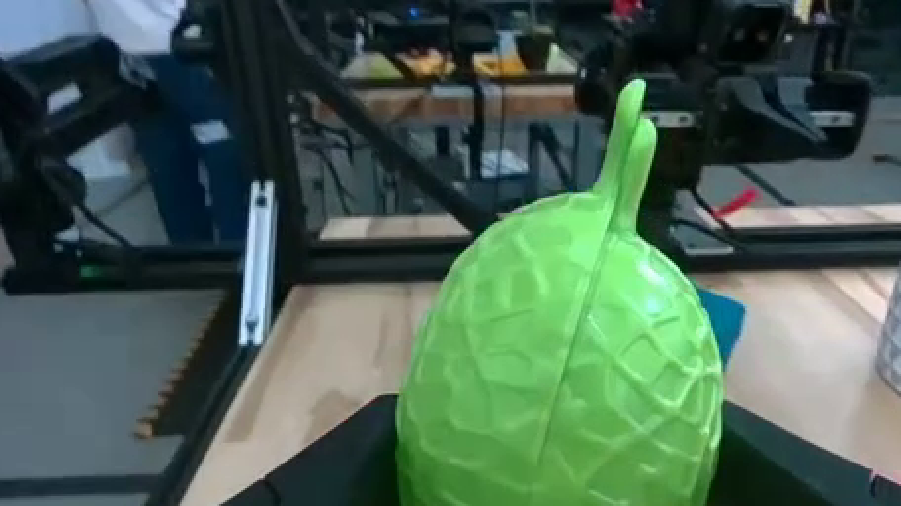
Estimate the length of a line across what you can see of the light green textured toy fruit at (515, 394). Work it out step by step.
Actual span: about 4.6 cm
Edges: (397, 428), (712, 338)
Apparent span = sqrt((712 - 397)^2 + (428 - 338)^2) = 328 px
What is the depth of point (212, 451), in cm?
41.9
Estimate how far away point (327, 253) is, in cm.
66.5
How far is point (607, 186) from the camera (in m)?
0.093
